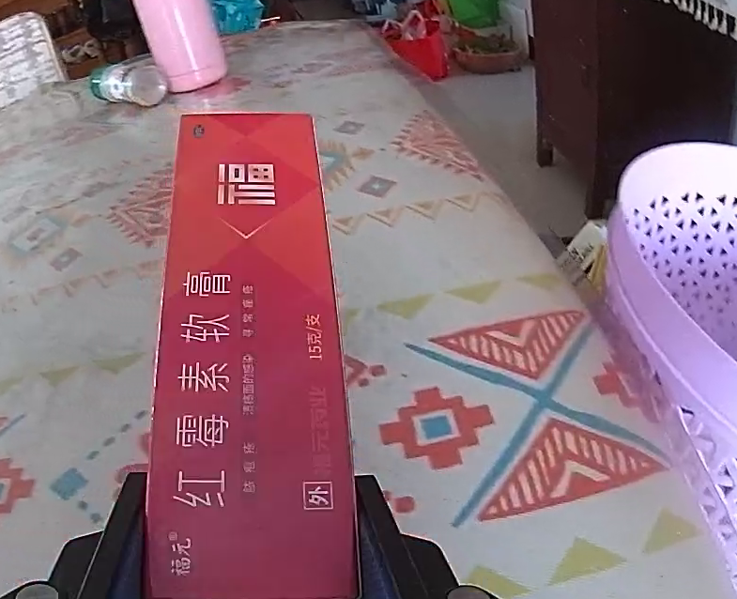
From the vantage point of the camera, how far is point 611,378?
0.20 meters

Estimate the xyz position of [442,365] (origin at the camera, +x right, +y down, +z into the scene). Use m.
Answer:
(0.028, 0.024, 0.211)

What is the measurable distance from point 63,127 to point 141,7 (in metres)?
0.15

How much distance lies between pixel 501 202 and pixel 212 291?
0.21 m

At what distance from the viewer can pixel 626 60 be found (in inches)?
51.01

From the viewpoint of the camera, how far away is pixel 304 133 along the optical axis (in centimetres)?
16.1

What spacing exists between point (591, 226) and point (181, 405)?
3.085ft

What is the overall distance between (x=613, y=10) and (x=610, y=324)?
1319 millimetres

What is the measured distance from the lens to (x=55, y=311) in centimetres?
26.6

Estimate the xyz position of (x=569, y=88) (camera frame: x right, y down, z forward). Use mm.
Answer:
(592, -593, 1500)

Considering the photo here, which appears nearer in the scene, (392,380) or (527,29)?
(392,380)

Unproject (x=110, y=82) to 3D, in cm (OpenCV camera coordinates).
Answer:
(-24.7, -22.3, 50.5)

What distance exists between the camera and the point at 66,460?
0.19 metres

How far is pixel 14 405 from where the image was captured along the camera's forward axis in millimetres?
217

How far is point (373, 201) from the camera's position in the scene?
12.09 inches

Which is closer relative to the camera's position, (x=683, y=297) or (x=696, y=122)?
(x=683, y=297)

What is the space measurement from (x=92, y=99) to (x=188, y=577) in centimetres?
62.7

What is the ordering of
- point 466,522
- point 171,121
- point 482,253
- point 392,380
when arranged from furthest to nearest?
point 171,121 > point 482,253 > point 392,380 > point 466,522

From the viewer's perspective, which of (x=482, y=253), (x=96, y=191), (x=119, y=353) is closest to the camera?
(x=119, y=353)

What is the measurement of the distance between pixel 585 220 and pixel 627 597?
1602 millimetres

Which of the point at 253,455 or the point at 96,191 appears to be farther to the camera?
the point at 96,191

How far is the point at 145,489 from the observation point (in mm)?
99

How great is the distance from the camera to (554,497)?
16.5cm
